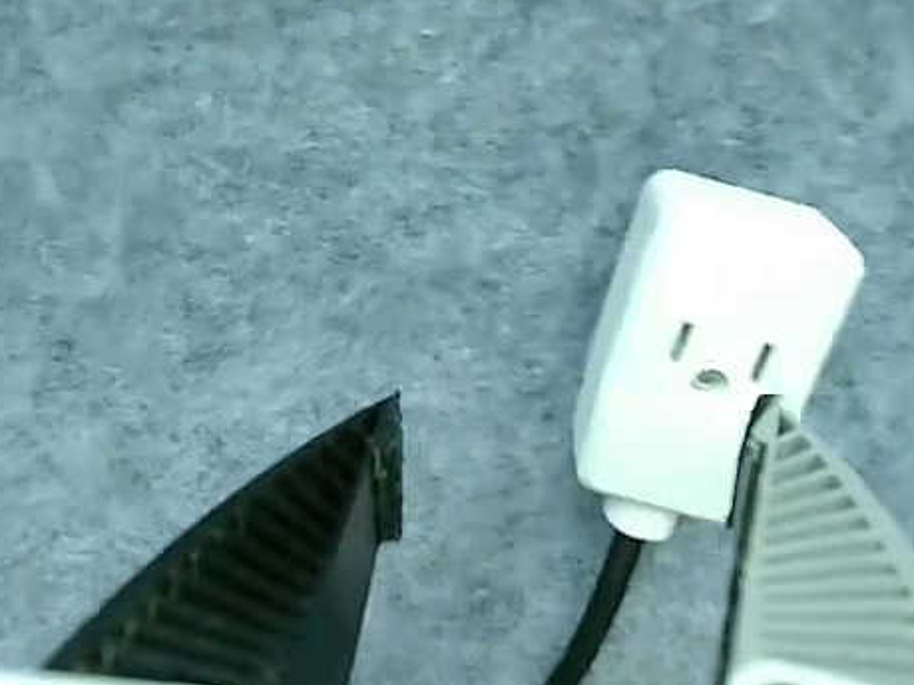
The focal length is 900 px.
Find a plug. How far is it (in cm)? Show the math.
Pixel: (735, 279)
Endpoints: (596, 328), (805, 400)
Size in the image = sqrt((805 - 596)^2 + (400 - 328)^2) = 221 px
Real size: about 3.2 cm
Distance from the camera = focal length * real size / size in the image = 900 * 3.2 / 221 = 13.0 cm
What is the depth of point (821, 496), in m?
0.104
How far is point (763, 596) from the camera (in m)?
0.087
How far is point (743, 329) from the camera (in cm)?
12.5
